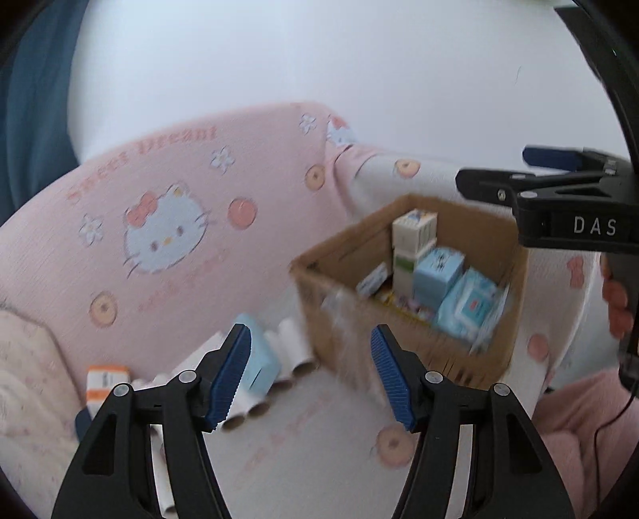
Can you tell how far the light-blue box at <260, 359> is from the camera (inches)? Somewhere near 12.6 in.
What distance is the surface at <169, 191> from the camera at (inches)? Estimated at 15.7 in.
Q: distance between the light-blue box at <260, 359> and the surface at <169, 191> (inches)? About 13.8 in, straight-line.
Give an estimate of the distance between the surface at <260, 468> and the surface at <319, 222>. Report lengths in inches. 20.6 in
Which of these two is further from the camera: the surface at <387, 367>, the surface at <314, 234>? The surface at <314, 234>, I'd say.
